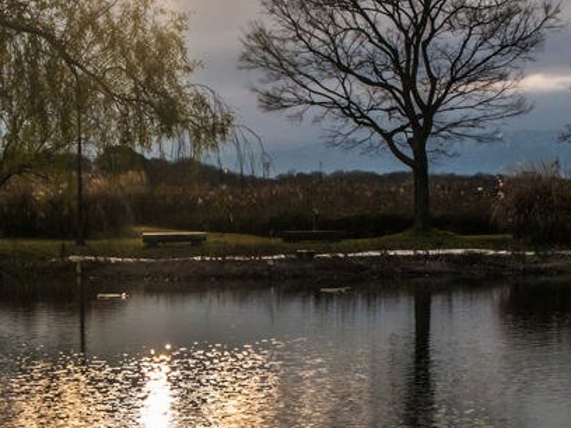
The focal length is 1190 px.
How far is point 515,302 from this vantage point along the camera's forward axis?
2742 centimetres

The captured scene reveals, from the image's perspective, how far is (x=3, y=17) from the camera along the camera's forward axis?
13219 mm

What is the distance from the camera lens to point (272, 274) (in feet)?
119

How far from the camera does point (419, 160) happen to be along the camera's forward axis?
44.7 metres

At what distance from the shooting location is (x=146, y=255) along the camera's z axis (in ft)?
129

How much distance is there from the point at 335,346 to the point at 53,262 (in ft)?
62.4

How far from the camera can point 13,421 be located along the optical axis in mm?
13884

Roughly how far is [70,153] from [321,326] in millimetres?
9553

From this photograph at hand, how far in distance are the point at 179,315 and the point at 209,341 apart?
494 centimetres

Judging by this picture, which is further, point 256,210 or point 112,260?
point 256,210

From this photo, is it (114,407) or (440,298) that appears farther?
(440,298)

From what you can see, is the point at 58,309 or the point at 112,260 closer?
the point at 58,309

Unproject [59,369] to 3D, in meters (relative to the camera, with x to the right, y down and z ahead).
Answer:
(-3.38, 2.34, 17.81)

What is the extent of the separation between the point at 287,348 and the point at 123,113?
7.27 m

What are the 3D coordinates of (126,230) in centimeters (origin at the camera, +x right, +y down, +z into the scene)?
(-645, 68, 4870)

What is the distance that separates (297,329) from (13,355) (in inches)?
223

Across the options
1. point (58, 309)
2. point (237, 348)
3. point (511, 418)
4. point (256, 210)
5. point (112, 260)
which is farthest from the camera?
point (256, 210)

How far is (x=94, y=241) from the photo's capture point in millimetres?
45282

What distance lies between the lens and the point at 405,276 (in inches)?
1420

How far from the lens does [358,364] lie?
58.9 ft

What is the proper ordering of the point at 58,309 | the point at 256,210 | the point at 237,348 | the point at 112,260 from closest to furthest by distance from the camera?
the point at 237,348, the point at 58,309, the point at 112,260, the point at 256,210

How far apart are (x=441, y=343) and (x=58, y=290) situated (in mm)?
15066

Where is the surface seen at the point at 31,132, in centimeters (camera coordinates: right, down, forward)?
(-281, -90, 1337)
